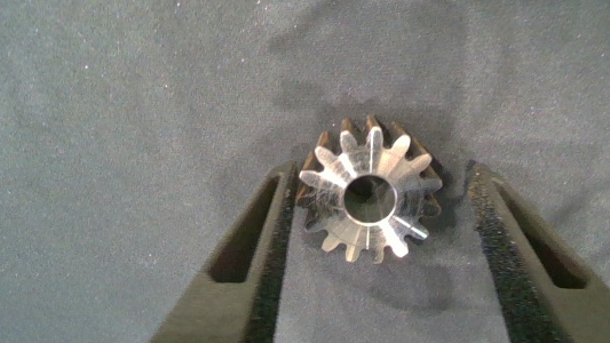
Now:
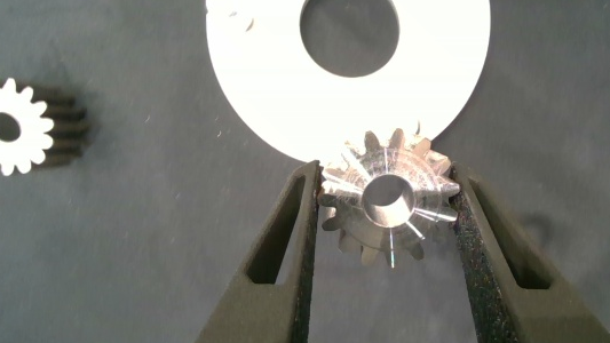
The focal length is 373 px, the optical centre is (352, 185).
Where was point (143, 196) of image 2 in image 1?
[116, 1]
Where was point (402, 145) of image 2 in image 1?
moved
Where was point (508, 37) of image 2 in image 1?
out of view
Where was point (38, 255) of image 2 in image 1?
out of view
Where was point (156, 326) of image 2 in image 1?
[134, 226]
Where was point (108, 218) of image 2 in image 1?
[53, 37]
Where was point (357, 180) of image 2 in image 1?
moved
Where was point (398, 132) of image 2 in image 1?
moved
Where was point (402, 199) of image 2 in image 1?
moved
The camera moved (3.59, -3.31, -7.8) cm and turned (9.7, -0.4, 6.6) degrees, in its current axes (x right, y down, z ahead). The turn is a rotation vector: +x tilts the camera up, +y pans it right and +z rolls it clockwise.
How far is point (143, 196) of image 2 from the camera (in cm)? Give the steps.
Same point in image 1: (116, 1)
Lens distortion: small
With the camera's turn undone = (116, 1) rotated by (-9.7, 0.4, -6.6) degrees = (118, 100)
Disparity in y = 100 - 196 = -96 px
Pixels from centre = 100 - 185 = -85 px
Depth = (focal length × move down - pixels from centre × move ahead) / disparity = (373 × (-3.31) - (-85) × (-7.8)) / (-96) = (-1234.63 - 663) / (-96) = -1897.63 / (-96) = 19.8 cm
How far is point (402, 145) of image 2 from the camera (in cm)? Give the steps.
Same point in image 1: it moved, so can't triangulate
Depth by eye ≈ 10.4 cm
